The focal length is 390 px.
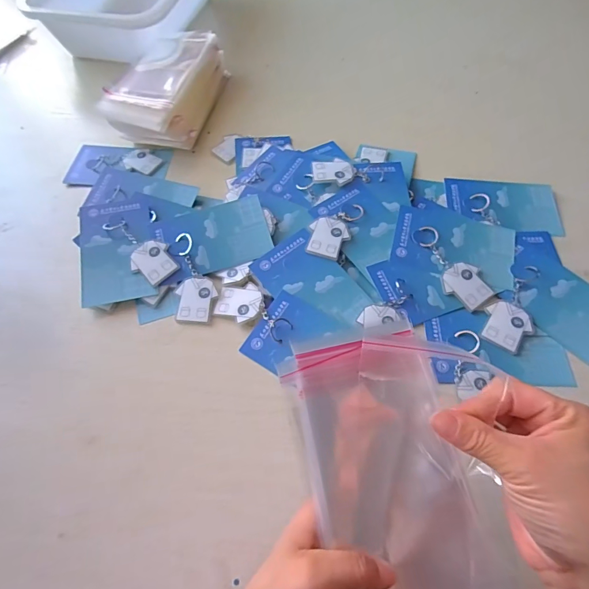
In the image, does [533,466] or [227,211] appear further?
[227,211]

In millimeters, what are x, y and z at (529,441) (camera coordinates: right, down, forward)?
(127, 80, 210)

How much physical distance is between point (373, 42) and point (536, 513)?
0.73 meters

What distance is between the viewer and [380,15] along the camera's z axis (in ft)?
2.32

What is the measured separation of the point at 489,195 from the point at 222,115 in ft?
1.34

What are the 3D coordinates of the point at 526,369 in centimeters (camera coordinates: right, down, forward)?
(22.6, 7.3, 37.9)

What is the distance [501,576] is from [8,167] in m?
0.71

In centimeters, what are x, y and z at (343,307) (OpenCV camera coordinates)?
(5.2, 1.4, 41.1)

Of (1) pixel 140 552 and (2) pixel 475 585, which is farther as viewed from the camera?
(1) pixel 140 552

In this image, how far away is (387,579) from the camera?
22.7 centimetres

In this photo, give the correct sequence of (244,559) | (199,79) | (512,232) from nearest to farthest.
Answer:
(244,559), (512,232), (199,79)

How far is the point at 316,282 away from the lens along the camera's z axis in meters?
0.42

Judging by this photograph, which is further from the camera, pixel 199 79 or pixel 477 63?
pixel 477 63

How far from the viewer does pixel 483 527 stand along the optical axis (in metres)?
0.23

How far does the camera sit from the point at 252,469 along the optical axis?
34.1 cm

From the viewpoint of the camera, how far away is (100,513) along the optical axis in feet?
1.07

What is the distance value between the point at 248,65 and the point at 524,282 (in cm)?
56.6

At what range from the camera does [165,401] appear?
1.221 feet

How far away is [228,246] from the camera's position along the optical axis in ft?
1.48

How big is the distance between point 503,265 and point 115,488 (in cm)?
44.5

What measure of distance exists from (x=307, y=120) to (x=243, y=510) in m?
0.54

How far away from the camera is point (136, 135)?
0.54m

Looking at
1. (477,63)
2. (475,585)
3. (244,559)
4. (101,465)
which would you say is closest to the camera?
(475,585)
